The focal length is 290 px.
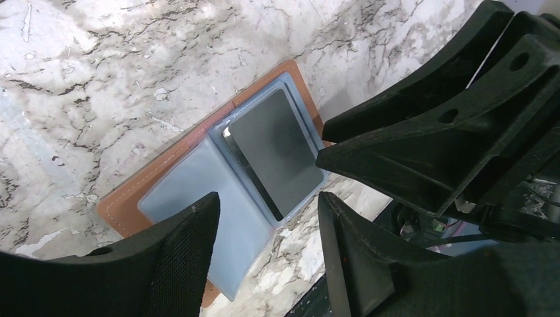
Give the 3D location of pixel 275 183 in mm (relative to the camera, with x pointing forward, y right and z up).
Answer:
(211, -5, -15)

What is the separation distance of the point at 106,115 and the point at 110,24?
45 millimetres

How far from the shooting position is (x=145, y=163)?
16.5 cm

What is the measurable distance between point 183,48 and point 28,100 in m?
0.08

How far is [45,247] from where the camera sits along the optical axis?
14.2 centimetres

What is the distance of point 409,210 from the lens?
356 millimetres

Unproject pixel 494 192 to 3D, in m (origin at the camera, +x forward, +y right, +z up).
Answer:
(0.155, 0.116, -0.017)

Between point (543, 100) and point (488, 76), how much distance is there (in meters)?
0.02

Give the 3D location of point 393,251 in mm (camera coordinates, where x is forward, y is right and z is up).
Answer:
(71, 28, -22)

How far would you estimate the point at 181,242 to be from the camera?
0.297 feet

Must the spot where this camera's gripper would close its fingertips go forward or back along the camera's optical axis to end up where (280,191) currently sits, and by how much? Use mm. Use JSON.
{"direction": "forward", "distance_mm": 65}

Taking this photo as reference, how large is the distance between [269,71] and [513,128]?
146 millimetres

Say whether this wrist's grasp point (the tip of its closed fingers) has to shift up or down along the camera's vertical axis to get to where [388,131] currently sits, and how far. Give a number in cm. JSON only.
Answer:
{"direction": "up", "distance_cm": 3.6}

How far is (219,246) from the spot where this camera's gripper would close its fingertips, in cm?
6.1

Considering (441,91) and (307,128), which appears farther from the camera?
(307,128)

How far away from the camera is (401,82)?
183mm

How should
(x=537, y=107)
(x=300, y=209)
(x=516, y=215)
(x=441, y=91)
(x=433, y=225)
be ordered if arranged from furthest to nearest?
(x=433, y=225)
(x=516, y=215)
(x=300, y=209)
(x=441, y=91)
(x=537, y=107)

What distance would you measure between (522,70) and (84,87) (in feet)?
0.65

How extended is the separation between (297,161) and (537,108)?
14.0cm

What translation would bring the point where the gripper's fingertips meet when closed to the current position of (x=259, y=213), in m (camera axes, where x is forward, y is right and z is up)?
(0.058, -0.010, -0.019)

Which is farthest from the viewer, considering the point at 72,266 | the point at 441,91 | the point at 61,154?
the point at 441,91

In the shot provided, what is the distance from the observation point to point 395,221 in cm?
34.7

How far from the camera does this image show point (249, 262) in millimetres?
203

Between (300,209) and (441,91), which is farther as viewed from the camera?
(300,209)

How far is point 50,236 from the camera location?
0.14m

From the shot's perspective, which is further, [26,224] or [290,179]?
[290,179]

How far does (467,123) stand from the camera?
13.6 cm
